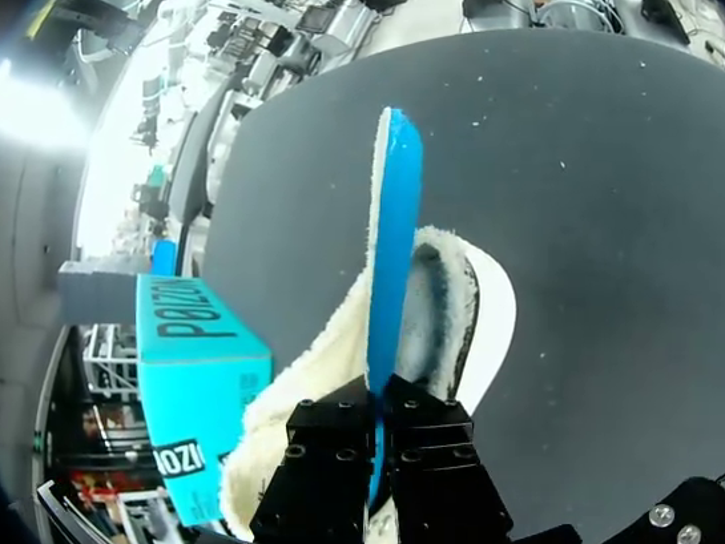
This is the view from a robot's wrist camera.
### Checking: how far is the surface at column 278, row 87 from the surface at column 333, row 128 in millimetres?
I'd say 2730 mm.

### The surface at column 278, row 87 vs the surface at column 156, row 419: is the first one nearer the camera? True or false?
false

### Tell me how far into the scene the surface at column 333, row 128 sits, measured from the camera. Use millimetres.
266 mm, roughly.

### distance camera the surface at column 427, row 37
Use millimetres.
About 1116 mm from the camera.

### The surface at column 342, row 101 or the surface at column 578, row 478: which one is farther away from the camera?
the surface at column 342, row 101

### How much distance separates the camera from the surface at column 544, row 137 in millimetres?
It's roughly 125 mm from the lens.

